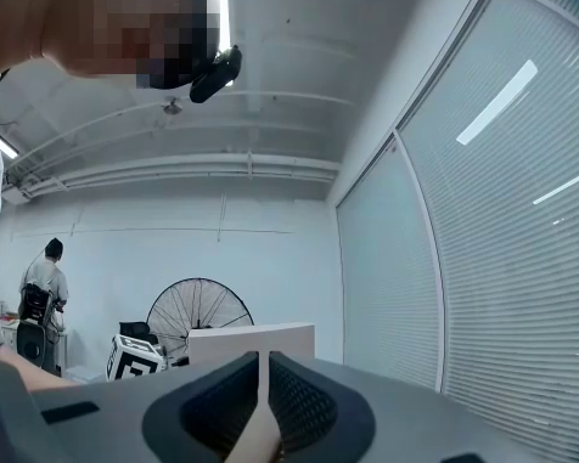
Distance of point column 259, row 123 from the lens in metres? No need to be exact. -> Approximately 2.3 m
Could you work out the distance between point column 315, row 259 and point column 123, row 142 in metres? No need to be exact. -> Approximately 3.6 m
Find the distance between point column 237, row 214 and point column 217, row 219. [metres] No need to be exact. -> Approximately 0.3 m
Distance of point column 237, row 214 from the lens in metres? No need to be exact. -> Approximately 2.4 m
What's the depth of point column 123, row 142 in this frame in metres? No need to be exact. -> Approximately 2.2 m
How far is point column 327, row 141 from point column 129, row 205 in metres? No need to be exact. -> Approximately 3.1 m
